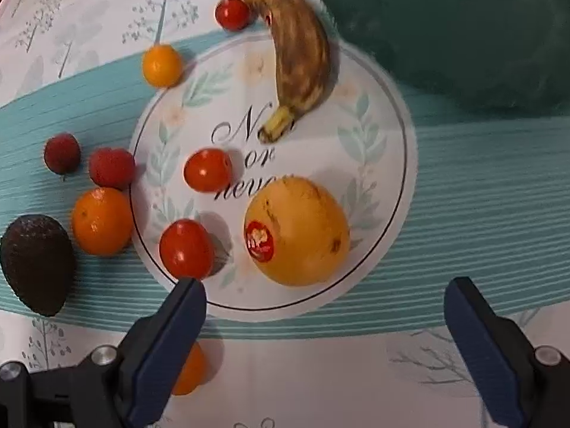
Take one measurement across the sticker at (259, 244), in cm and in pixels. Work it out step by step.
Real span ≈ 1.9 cm
Endpoints: (254, 221), (264, 262)
Apparent span = √((264 − 254)² + (262 − 221)²) = 42 px
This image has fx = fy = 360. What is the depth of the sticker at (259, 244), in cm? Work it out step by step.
Depth = focal length × real span ÷ apparent span = 360 × 1.9 ÷ 42 = 16.3 cm
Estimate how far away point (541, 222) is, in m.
0.19
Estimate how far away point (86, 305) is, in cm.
21.3
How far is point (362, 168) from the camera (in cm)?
21.7
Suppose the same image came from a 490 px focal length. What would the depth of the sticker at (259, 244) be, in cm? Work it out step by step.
Depth = focal length × real span ÷ apparent span = 490 × 1.9 ÷ 42 = 22.2 cm
